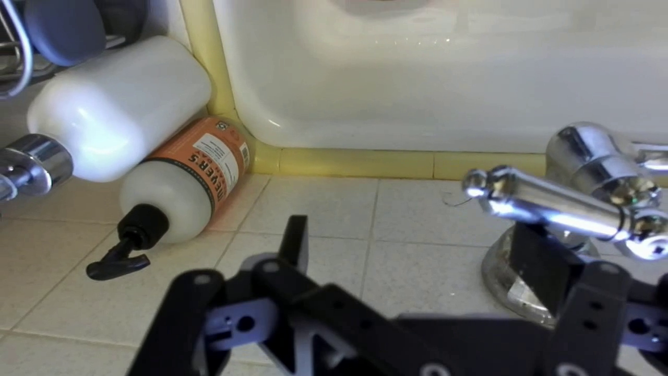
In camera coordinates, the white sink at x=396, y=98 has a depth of 16.0 inches.
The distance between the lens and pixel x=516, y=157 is 14.0 inches.
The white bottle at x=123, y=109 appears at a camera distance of 9.8 inches.
